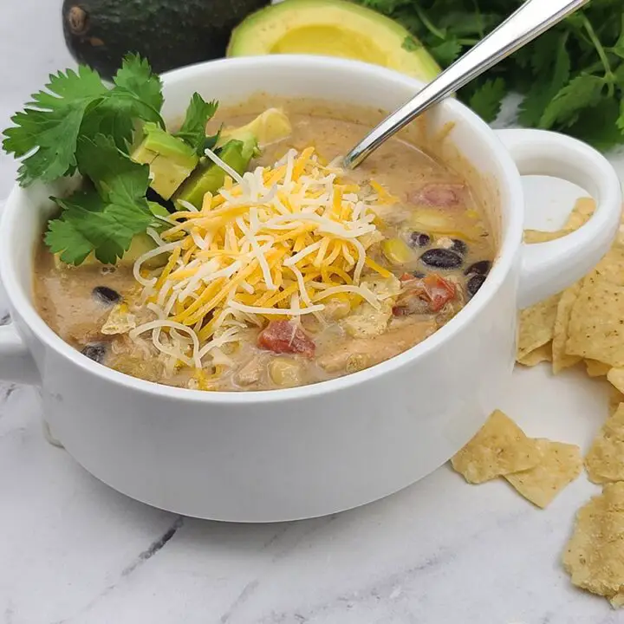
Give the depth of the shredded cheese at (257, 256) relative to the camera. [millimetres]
337 mm
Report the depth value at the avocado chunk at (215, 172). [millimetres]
366 mm
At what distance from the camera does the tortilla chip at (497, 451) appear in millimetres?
358 mm
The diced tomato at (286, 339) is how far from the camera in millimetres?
336 mm
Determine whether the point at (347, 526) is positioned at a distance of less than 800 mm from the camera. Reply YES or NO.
YES
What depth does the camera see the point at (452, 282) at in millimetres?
353 mm
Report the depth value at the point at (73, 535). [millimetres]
352 mm
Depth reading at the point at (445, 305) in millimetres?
349 mm
